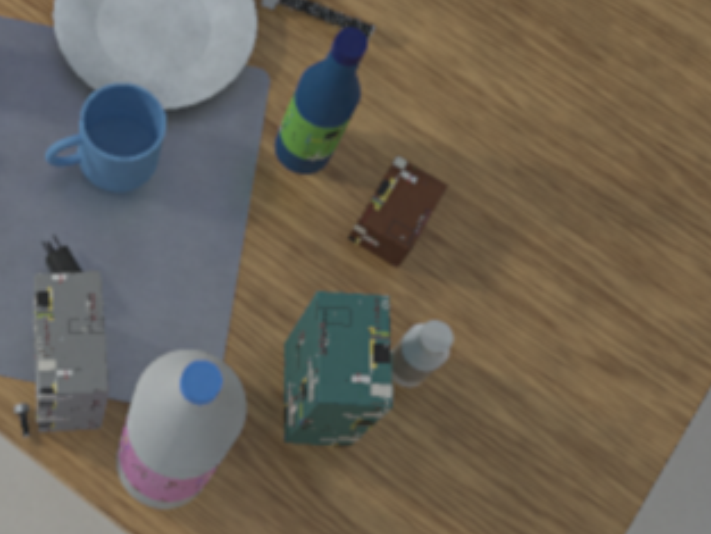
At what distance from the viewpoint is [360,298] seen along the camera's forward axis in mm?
1188

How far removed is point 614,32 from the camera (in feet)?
5.038

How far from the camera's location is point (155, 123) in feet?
4.386

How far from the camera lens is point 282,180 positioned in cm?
139.3

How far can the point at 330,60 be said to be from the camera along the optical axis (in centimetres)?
121.5
